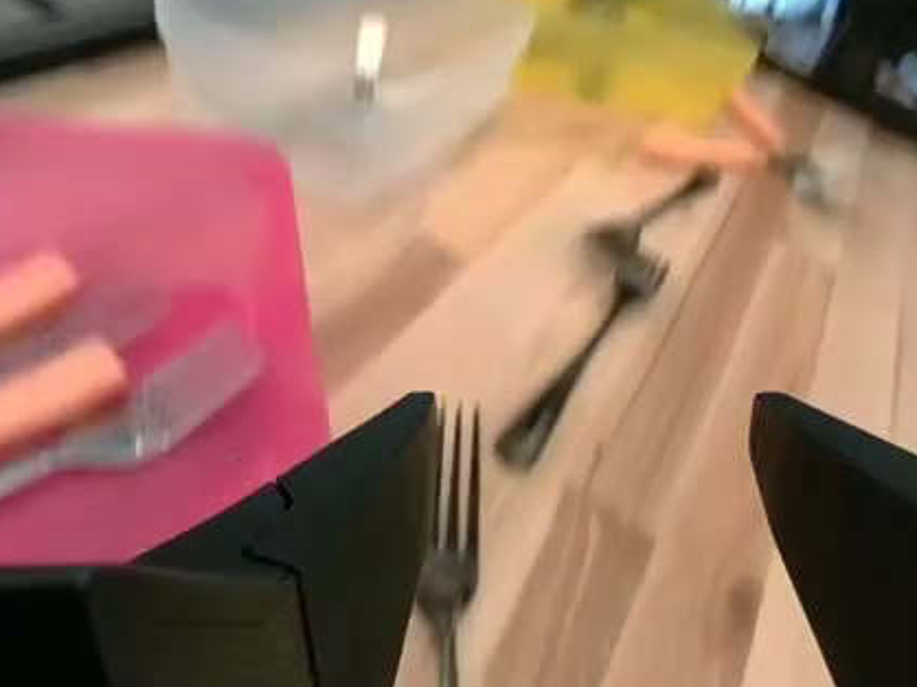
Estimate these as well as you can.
Input: The yellow bin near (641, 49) within 70 centimetres of the fingers' ends?
A) No
B) Yes
Output: B) Yes
Input: Gripper needs to face the dark fork near (446, 591). What's the shift across and up/down?
A) left by 3.7 centimetres; up by 11.0 centimetres
B) right by 3.7 centimetres; up by 11.0 centimetres
C) left by 3.7 centimetres; down by 11.0 centimetres
D) right by 3.7 centimetres; down by 11.0 centimetres
Output: C) left by 3.7 centimetres; down by 11.0 centimetres
Input: The dark fork near (446, 591): how far in front of the fingers, along the direction the hand points?
A) 8.6 centimetres
B) 40.0 centimetres
C) 18.5 centimetres
D) 86.5 centimetres
Output: A) 8.6 centimetres
